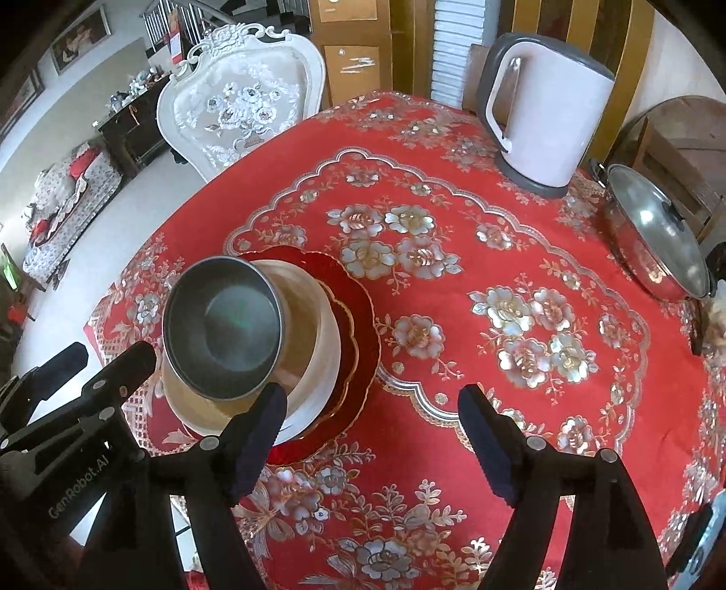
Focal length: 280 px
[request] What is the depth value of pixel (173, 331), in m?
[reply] 0.175m.
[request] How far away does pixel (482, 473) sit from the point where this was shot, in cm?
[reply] 20.6cm.
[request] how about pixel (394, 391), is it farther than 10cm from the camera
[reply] Yes.
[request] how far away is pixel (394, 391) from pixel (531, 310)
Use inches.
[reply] 6.8in.
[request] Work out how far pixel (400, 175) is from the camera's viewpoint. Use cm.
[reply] 37.2cm.
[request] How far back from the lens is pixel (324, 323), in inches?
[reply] 7.1in.
